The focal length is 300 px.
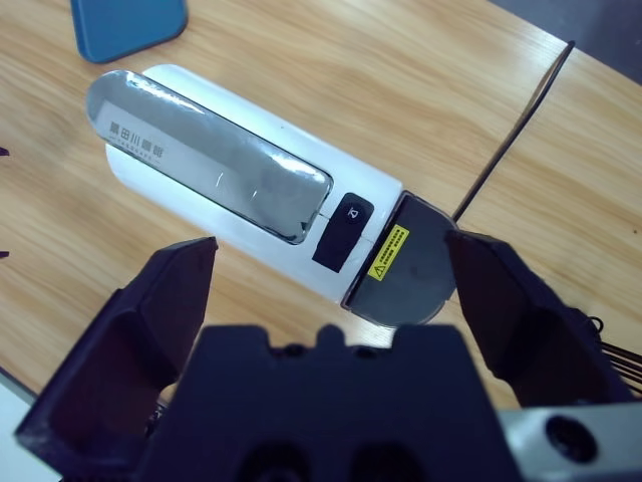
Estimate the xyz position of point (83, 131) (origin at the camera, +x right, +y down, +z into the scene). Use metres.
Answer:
(-0.356, -0.180, 0.425)

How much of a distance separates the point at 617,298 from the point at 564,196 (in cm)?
15.0

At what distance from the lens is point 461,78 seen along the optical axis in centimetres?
38.9

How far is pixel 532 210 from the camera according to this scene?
38.4cm

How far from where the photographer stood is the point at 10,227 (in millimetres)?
436

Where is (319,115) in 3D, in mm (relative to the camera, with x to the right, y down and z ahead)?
(-13, -188, 404)

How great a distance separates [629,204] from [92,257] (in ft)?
2.411

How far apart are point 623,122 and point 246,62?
1.665 feet

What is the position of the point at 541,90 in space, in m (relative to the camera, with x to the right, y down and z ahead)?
(0.275, -0.213, 0.381)

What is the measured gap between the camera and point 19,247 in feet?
1.428

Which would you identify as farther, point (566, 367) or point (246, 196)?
point (246, 196)

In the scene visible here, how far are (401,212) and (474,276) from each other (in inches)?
5.26

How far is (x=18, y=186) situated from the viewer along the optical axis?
434mm

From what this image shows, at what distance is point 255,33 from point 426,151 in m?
0.286

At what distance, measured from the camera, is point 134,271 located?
42.3 cm

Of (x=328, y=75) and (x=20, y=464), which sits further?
(x=20, y=464)

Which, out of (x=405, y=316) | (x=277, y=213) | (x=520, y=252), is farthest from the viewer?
(x=520, y=252)

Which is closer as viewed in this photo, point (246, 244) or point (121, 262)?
point (246, 244)

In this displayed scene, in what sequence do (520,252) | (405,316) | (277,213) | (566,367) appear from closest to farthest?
(566,367) → (277,213) → (405,316) → (520,252)

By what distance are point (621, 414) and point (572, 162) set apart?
44.8 cm

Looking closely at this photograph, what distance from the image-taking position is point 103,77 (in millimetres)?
188

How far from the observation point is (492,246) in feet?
0.311

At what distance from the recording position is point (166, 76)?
19.8 centimetres
